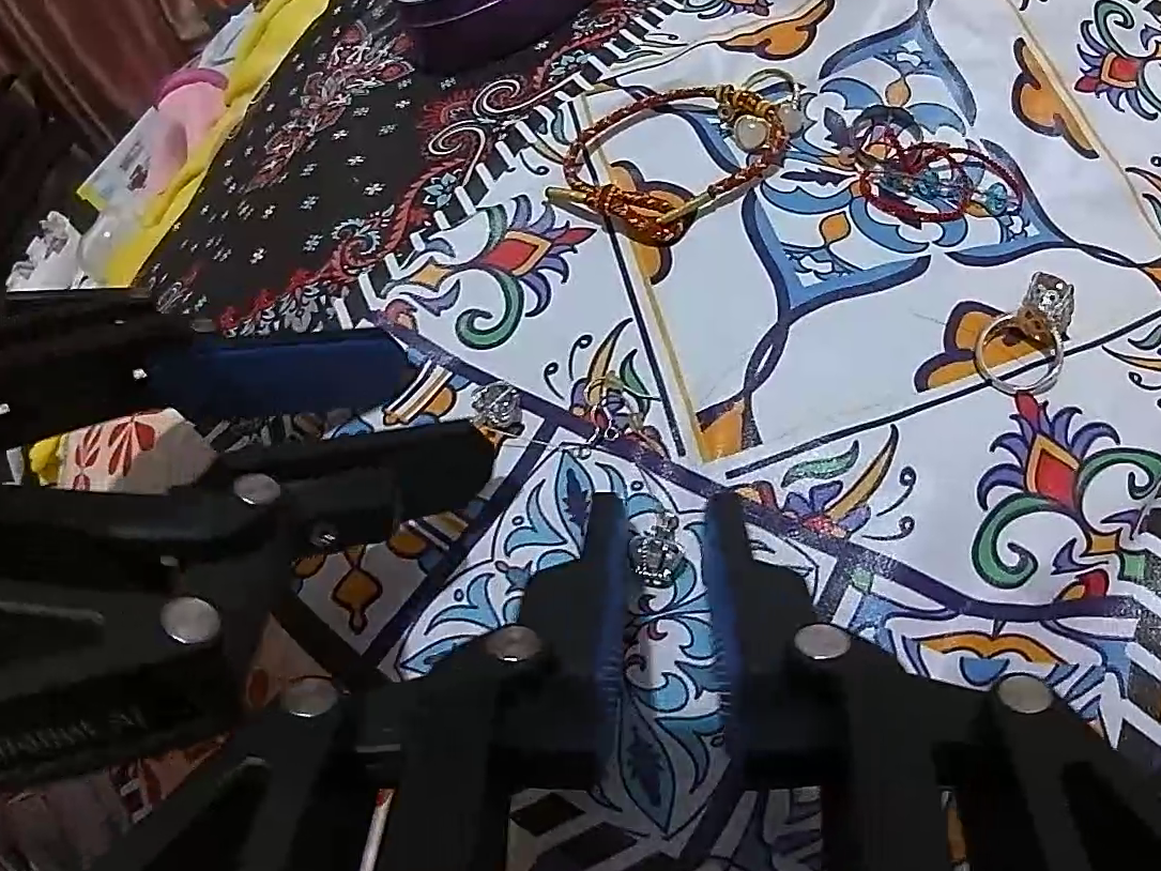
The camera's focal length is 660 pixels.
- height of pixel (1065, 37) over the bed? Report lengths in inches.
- 1 inch
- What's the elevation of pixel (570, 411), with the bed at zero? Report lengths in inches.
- 0 inches
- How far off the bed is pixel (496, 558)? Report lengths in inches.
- 0 inches
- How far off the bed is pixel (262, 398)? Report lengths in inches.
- 1 inch
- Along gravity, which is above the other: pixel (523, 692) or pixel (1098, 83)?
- pixel (523, 692)
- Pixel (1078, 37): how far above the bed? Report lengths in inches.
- 1 inch
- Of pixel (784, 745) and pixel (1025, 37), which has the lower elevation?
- pixel (1025, 37)
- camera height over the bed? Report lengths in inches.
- 5 inches
